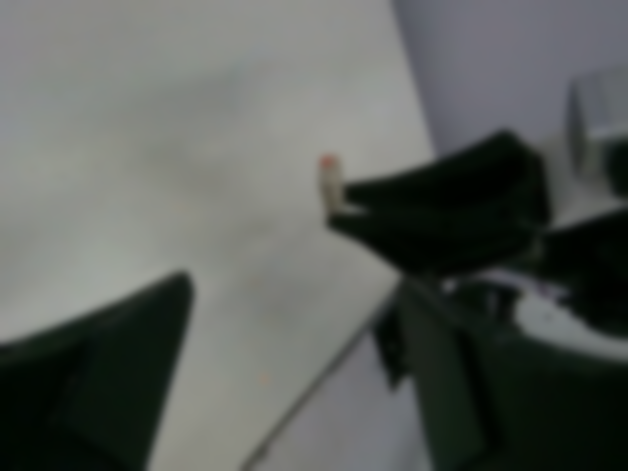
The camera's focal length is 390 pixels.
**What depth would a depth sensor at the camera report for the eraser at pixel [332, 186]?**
Roughly 236 millimeters.

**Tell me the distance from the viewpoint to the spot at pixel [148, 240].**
Roughly 307 millimeters.

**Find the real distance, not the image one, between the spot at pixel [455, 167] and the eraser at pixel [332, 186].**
Roughly 84 millimeters.

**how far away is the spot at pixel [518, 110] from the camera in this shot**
Roughly 627 millimeters.

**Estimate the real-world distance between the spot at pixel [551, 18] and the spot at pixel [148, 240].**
Roughly 626 millimeters.

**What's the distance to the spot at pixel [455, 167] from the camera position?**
Roughly 250 millimeters.

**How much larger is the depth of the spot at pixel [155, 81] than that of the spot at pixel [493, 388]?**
Roughly 246 millimeters.

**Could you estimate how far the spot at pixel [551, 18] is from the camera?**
Roughly 550 millimeters.

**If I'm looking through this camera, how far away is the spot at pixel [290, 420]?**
Roughly 403 millimeters.

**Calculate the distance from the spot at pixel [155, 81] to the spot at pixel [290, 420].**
Roughly 350 millimeters.

